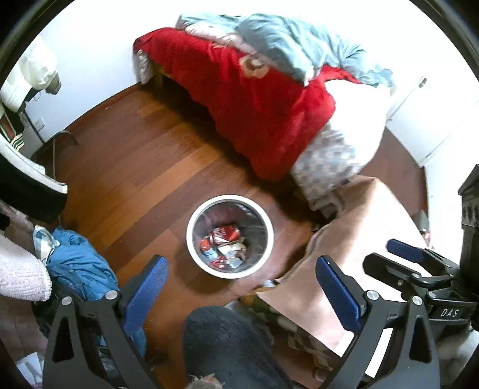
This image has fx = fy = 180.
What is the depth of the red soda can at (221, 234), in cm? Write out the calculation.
Real size ≈ 11.2 cm
Edges: (209, 238), (239, 230)
Size in pixels = √((239 − 209)² + (238 − 230)²) = 31 px
Depth = focal length × real size / size in pixels = 180 × 11.2 / 31 = 65.0 cm
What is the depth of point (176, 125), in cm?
98.7
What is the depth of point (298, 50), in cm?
44.1
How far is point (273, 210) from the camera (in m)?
0.869
